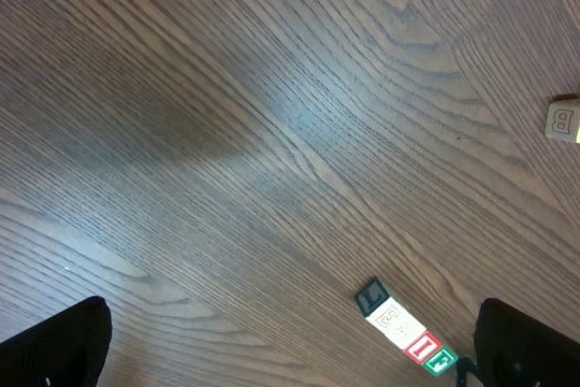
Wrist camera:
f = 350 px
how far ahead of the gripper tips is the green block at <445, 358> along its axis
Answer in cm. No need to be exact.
Ignoring sideways offset, the green block at <445, 358> is ahead of the fingertips along the gripper's axis by 16 cm.
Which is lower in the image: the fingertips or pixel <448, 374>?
In the image, pixel <448, 374> appears lower than the fingertips.
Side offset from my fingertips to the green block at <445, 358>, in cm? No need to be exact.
With respect to the gripper tips, the lateral displacement of the green block at <445, 358> is 15 cm to the right.
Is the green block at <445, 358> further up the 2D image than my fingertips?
No.
